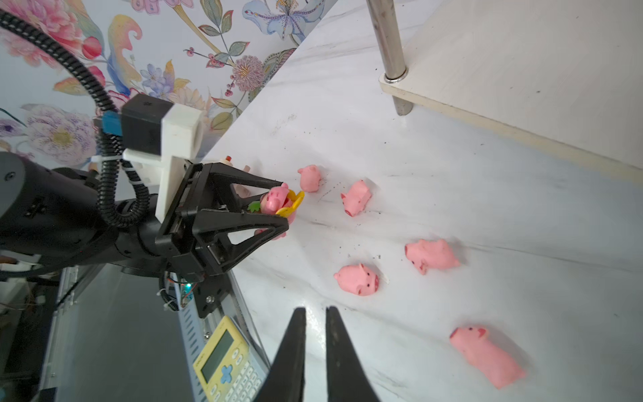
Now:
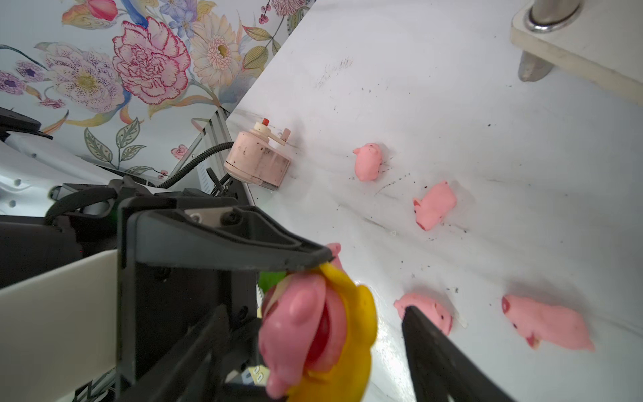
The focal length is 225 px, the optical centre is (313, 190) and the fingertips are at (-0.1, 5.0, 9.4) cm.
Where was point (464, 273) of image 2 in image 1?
[382, 242]
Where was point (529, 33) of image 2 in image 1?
[387, 84]
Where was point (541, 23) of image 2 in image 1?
[391, 79]
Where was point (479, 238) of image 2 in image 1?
[389, 215]
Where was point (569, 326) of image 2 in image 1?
[439, 249]
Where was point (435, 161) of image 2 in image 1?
[356, 171]
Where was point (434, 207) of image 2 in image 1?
[355, 195]
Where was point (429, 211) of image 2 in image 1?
[351, 199]
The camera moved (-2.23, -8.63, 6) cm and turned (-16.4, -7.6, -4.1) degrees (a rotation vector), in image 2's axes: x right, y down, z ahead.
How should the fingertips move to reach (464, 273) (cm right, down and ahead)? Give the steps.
Same point in image 1: (382, 242)
Lens distortion: small
Corrected for the turn = (382, 242) rotated by (16.4, 7.6, 4.1) degrees = (412, 184)
Disparity in y = 184 - 273 = -89 px
Pixels from centre = 184 - 190 = -6 px
Depth = (focal length × move down - pixels from centre × move ahead) / disparity = (225 × (-8.63) - (-6) × 6) / (-89) = (-1941.75 - (-36)) / (-89) = -1905.75 / (-89) = 21.4 cm
Right of the camera ≈ 14.4 cm
Down from the camera ≈ 7.4 cm
Offset = (right, down, depth) - fingertips = (14.4, 7.4, 21.4) - (-0.1, 5.0, 9.4) = (14.5, 2.4, 12.0) cm
Is that point where the fingertips would close? no
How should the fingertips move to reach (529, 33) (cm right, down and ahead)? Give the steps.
Same point in image 1: (387, 84)
Lens distortion: small
Corrected for the turn = (387, 84) rotated by (16.4, 7.6, 4.1) degrees = (455, -12)
Disparity in x = 455 - 529 = -74 px
Pixels from centre = 455 - 313 = 142 px
Depth = (focal length × move right - pixels from centre × move ahead) / disparity = (225 × (-2.23) - 142 × 6) / (-74) = (-501.75 - 852) / (-74) = -1353.75 / (-74) = 18.3 cm
Right of the camera ≈ 17.7 cm
Down from the camera ≈ -12.0 cm
Offset = (right, down, depth) - fingertips = (17.7, -12.0, 18.3) - (-0.1, 5.0, 9.4) = (17.8, -17.0, 8.9) cm
Is that point where the fingertips would close? no
